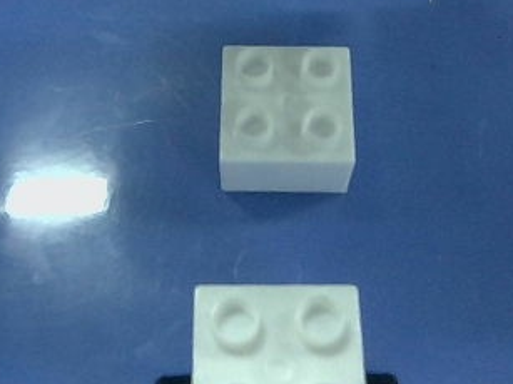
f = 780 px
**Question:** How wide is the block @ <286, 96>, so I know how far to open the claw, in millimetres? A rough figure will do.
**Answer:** 31 mm

